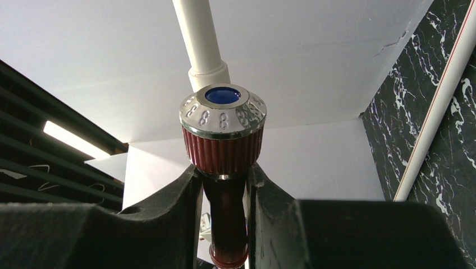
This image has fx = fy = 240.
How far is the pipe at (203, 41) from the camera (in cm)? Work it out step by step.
Physical size ≈ 2.3 cm
Opposite edges: (185, 45), (216, 39)
Size in the image = √((216 - 185)² + (45 - 39)²) = 32 px
Depth = focal length · physical size / size in the image = 240 · 2.3 / 32 = 17.2 cm
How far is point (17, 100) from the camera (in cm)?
173.8
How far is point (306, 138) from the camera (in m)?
0.927
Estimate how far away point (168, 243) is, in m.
0.062
